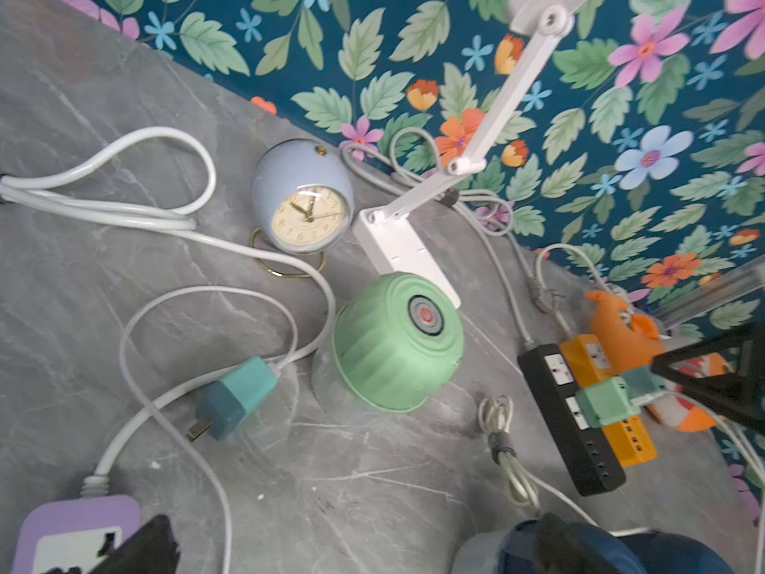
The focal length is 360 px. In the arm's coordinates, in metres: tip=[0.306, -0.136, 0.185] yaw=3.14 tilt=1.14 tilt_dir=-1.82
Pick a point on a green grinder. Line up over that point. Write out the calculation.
Green grinder: pixel (396, 342)
Going straight down, the gripper lands at: (228, 571)
Error right in the image ≈ 0.058 m
Error up in the image ≈ 0.108 m
Image right, in the arm's axes = (cos(yaw), sin(yaw)) = (cos(3.14), sin(3.14)) = (-1.000, 0.002)
Image up, in the arm's axes = (-sin(yaw), cos(yaw)) = (-0.002, -1.000)
Move = error right · image right + error up · image up = 0.058 · (-1.000, 0.002) + 0.108 · (-0.002, -1.000) = (-0.058, -0.108) m
New position = tip + move = (0.306, -0.136) + (-0.058, -0.108) = (0.248, -0.244) m
Distance to move = √((-0.058)² + (-0.108)²) = 0.123 m
Already lined up (within 0.02 m)? 0.123 ≥ 0.02, so no
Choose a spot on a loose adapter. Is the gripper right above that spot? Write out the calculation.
Loose adapter: pixel (239, 397)
Going straight down, the gripper lands at: (228, 571)
Error right in the image ≈ -0.019 m (as if seen from straight overhead; perspective puts the point's pixel right of the landing spot)
Error up in the image ≈ 0.086 m
Image right, in the arm's axes = (cos(yaw), sin(yaw)) = (cos(3.14), sin(3.14)) = (-1.000, 0.002)
Image up, in the arm's axes = (-sin(yaw), cos(yaw)) = (-0.002, -1.000)
Move = error right · image right + error up · image up = -0.019 · (-1.000, 0.002) + 0.086 · (-0.002, -1.000) = (0.019, -0.086) m
New position = tip + move = (0.306, -0.136) + (0.019, -0.086) = (0.325, -0.222) m
Distance to move = √(0.019² + (-0.086)²) = 0.088 m
Lined up (within 0.02 m)? 0.088 ≥ 0.02, so no
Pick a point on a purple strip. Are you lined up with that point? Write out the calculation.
Purple strip: pixel (73, 540)
Going straight down, the gripper lands at: (228, 571)
Error right in the image ≈ -0.080 m
Error up in the image ≈ 0.008 m
Image right, in the arm's axes = (cos(yaw), sin(yaw)) = (cos(3.14), sin(3.14)) = (-1.000, 0.002)
Image up, in the arm's axes = (-sin(yaw), cos(yaw)) = (-0.002, -1.000)
Move = error right · image right + error up · image up = -0.080 · (-1.000, 0.002) + 0.008 · (-0.002, -1.000) = (0.080, -0.008) m
New position = tip + move = (0.306, -0.136) + (0.080, -0.008) = (0.386, -0.144) m
Distance to move = √(0.080² + (-0.008)²) = 0.080 m
Lined up (within 0.02 m)? 0.080 ≥ 0.02, so no
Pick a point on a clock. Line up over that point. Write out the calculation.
Clock: pixel (305, 197)
Going straight down, the gripper lands at: (228, 571)
Error right in the image ≈ -0.004 m
Error up in the image ≈ 0.235 m
Image right, in the arm's axes = (cos(yaw), sin(yaw)) = (cos(3.14), sin(3.14)) = (-1.000, 0.002)
Image up, in the arm's axes = (-sin(yaw), cos(yaw)) = (-0.002, -1.000)
Move = error right · image right + error up · image up = -0.004 · (-1.000, 0.002) + 0.235 · (-0.002, -1.000) = (0.004, -0.235) m
New position = tip + move = (0.306, -0.136) + (0.004, -0.235) = (0.310, -0.371) m
Distance to move = √(0.004² + (-0.235)²) = 0.235 m
Already lined up (within 0.02 m)? 0.235 ≥ 0.02, so no
